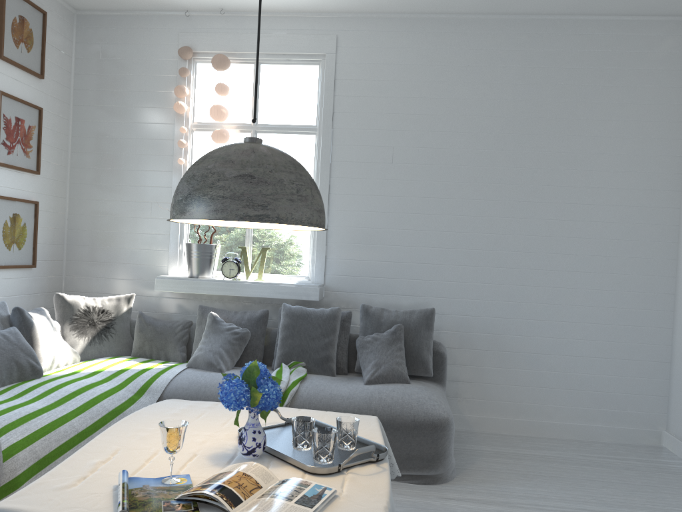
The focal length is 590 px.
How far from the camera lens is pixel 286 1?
16.9 ft

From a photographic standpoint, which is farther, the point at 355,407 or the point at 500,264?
the point at 500,264

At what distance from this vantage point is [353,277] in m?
5.38

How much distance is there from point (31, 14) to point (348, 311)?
11.9 ft

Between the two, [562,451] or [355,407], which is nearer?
[355,407]

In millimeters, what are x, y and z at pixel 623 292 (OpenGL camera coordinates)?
(2454, -223, -5139)

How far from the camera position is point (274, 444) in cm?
238

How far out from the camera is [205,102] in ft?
18.3

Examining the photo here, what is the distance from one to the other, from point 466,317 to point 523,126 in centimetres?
176

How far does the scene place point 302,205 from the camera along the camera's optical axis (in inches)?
80.9

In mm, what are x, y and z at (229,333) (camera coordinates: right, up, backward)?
(-912, -546, -4825)

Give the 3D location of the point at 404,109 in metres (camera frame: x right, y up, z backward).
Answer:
(0.57, 1.41, -5.31)

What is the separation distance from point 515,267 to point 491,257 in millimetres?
224

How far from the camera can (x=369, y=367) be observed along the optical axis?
454 centimetres

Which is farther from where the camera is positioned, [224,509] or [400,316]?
[400,316]

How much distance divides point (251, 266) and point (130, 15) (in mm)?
2617

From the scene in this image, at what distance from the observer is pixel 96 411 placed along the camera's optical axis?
365 centimetres

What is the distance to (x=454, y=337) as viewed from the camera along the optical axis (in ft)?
17.4

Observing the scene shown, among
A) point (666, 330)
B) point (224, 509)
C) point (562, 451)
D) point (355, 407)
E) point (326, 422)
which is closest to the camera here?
point (224, 509)

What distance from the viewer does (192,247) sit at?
526cm

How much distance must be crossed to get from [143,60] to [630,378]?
17.3ft

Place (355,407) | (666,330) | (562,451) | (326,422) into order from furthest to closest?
(666,330), (562,451), (355,407), (326,422)

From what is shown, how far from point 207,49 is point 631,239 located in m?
4.17
